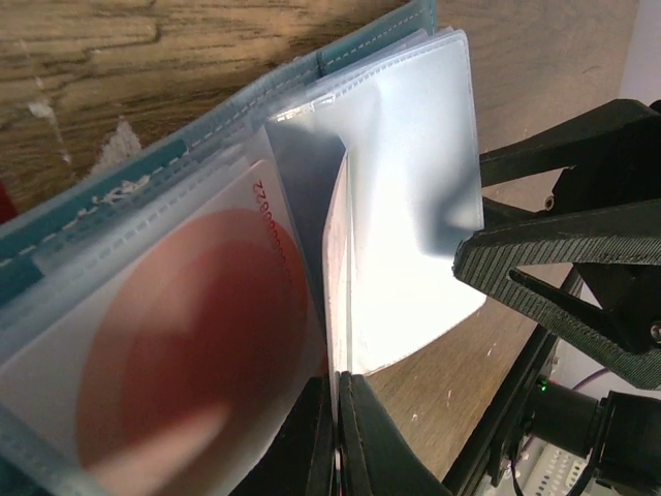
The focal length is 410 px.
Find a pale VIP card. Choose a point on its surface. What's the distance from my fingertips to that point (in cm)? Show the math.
Where the fingertips would meet: pixel (337, 399), depth ≈ 9.5 cm
Pale VIP card: pixel (166, 382), depth ≈ 7.4 cm
Ahead = object depth − fingertip depth = 7.4 − 9.5 = -2.1 cm
Right of the fingertips ≈ -3.1 cm
Down from the fingertips ≈ -1.1 cm
Total distance = √(ahead² + right² + down²) = √((-2.1)² + (-3.1)² + (-1.1)²) = 3.9 cm
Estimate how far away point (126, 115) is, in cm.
6.8
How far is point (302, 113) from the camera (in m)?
0.09
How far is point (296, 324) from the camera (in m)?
0.10
